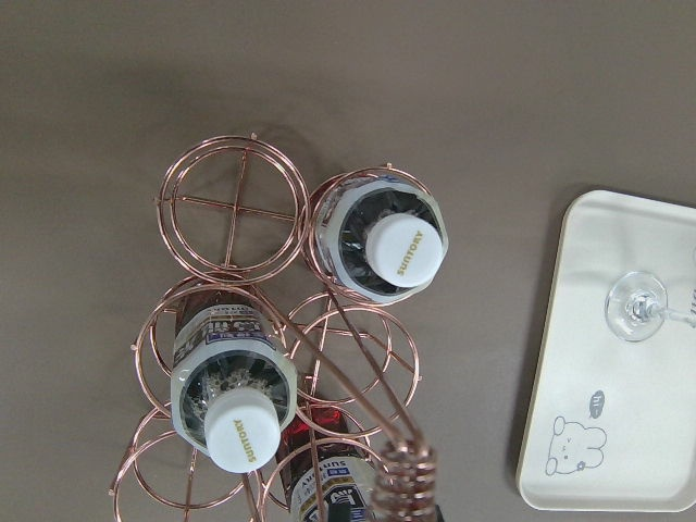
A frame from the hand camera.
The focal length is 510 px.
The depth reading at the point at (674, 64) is 0.475 m.
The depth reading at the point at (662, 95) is 0.475 m.
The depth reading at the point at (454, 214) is 0.442 m.
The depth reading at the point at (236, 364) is 0.241 m.
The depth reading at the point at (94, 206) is 0.380 m.
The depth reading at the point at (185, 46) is 0.382 m.
